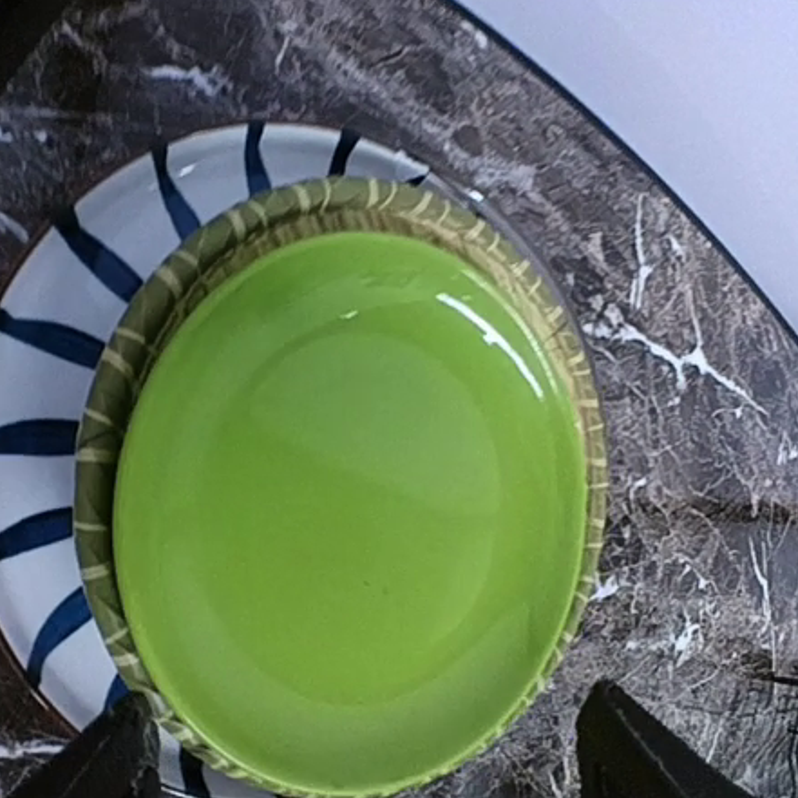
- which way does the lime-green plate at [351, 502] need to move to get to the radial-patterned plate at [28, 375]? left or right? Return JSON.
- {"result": "left"}
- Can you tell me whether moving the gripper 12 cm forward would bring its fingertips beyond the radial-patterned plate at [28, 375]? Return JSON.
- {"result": true}
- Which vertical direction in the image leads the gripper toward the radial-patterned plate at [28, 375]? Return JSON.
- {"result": "up"}
